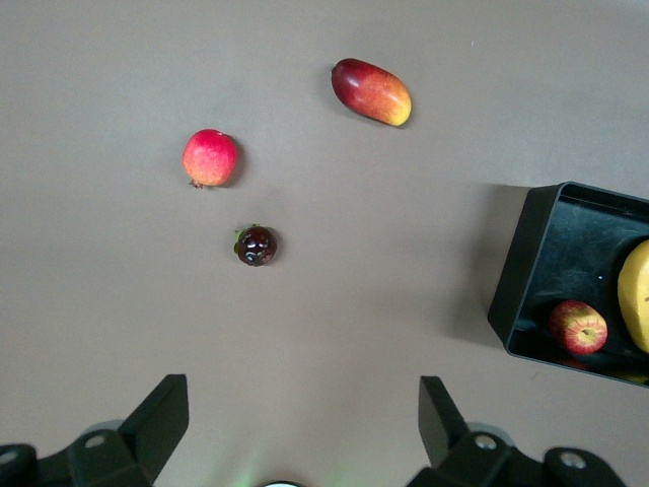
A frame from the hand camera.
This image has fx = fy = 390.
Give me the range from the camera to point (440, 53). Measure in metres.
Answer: 0.557m
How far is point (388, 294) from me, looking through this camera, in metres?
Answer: 0.629m
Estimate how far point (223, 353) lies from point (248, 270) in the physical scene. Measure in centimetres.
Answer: 15.3cm
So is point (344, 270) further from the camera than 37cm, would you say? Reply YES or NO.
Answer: YES
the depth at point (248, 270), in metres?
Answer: 0.633m
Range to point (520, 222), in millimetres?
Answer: 590mm
